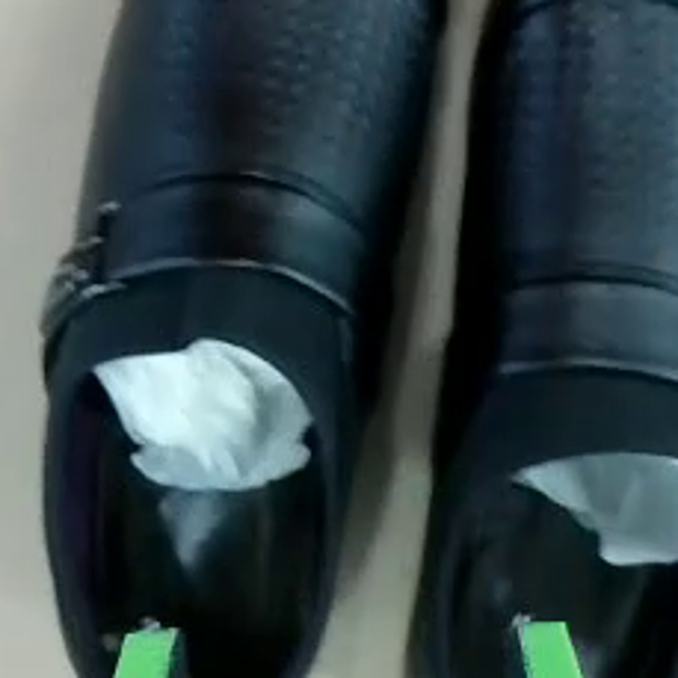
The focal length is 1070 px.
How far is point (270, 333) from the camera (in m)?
0.214
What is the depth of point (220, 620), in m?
0.238
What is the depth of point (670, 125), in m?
0.237
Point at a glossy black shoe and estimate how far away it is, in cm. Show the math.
Pixel: (264, 96)
Opposite edges: (84, 194), (395, 256)
Apparent size = sqrt((395 - 84)**2 + (256 - 194)**2) = 317 px
Real size ~ 7.4 cm
Distance = focal length * real size / apparent size = 1070 * 7.4 / 317 = 25.0 cm
